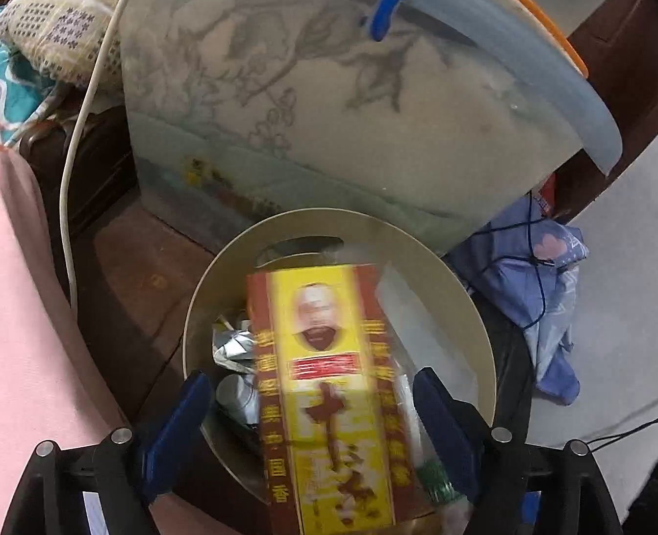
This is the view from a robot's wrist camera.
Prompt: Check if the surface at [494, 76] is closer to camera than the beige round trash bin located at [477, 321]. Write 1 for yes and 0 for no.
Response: 1

